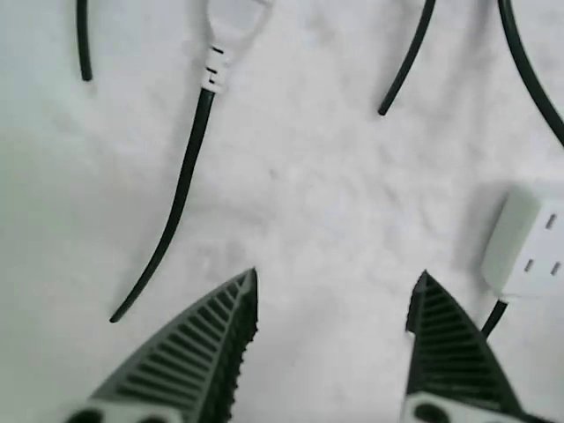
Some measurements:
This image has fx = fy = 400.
Input: Which of the table @ (308, 203) and the white plug @ (231, 21) is the camera farther from? Tell me briefly.
Output: I'd go with the table.
Input: Need depth of the white outlet socket @ (529, 248) from the camera. (Unit: cm) Tell me briefly.
Output: Estimated at 16 centimetres.
Input: Quick one: depth of the point at (50, 300) (cm)? Tell me briefly.
Output: Approximately 20 centimetres.
Input: Range to the point at (330, 120) (cm)? Tell me briefly.
Output: Somewhere near 16 centimetres.
Input: Order the point at (394, 366) and the point at (21, 123) by distance to the camera: which is closest? Tell me briefly.
Output: Looks like the point at (21, 123).
Input: How far off is the point at (506, 275) from whoever took this picture (cm)? Tell me briefly.
Output: 17 centimetres.
Input: Would the point at (217, 195) be more than 9 centimetres from the camera in this shot?
Output: Yes.
Input: Give me the range from the camera to the point at (33, 269). (Unit: cm) Tell me briefly.
Output: It's roughly 19 centimetres from the lens.
